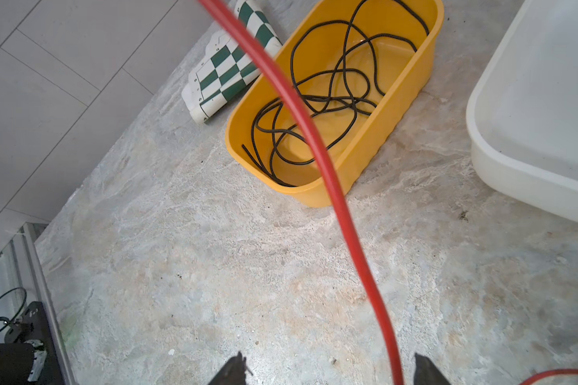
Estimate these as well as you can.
With the gripper not moving, is it right or left that the yellow bin at pixel (355, 146) must go in the image to align with it?
left
To avoid the yellow bin at pixel (355, 146), does the gripper need to move down or up in the image?
down
